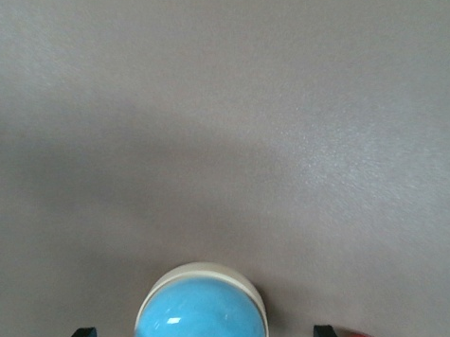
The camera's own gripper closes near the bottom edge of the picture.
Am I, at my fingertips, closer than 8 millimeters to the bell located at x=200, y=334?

No

